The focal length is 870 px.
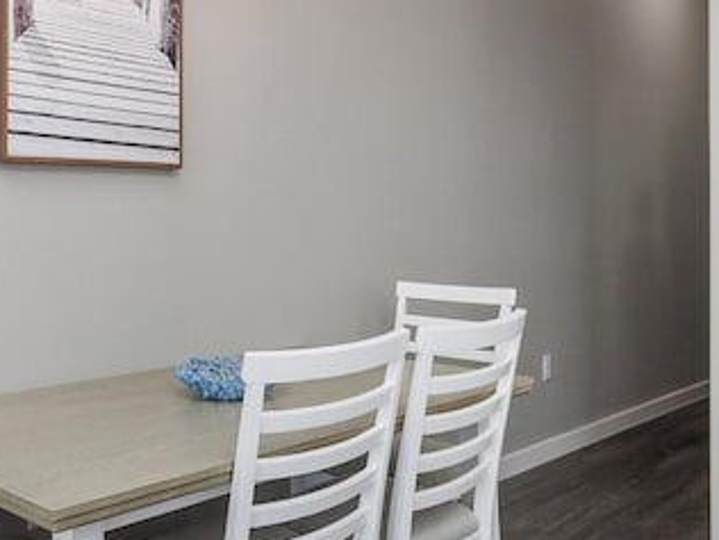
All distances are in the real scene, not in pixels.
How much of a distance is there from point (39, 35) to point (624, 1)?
3.39m

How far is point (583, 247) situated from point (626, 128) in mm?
762

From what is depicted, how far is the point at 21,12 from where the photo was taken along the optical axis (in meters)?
1.97

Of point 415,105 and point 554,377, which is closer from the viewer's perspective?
point 415,105

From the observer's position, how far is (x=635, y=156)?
4.67m

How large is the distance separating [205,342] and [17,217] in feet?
2.33

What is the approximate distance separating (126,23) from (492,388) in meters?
1.31

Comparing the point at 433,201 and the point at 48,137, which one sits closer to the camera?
the point at 48,137

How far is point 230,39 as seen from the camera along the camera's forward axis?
254cm

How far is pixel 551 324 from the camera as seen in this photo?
402 centimetres

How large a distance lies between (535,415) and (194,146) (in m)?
2.15

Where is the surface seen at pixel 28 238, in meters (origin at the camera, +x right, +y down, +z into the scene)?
(-0.81, -0.08, 2.06)

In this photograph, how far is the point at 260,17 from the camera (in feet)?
8.62

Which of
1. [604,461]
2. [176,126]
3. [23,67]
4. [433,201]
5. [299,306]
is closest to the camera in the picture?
[23,67]

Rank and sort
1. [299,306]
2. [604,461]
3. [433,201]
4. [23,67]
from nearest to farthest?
1. [23,67]
2. [299,306]
3. [433,201]
4. [604,461]

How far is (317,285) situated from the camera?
2903 millimetres

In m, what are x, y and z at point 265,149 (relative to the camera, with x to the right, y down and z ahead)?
(-0.30, -0.38, 2.68)

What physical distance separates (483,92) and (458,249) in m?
0.67

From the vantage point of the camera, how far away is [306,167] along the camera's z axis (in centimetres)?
283

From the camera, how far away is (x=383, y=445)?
168 centimetres

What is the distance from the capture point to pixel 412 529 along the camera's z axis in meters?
2.04

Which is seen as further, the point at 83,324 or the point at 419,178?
the point at 419,178

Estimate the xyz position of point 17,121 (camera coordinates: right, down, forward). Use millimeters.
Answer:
(-817, -352, 1986)
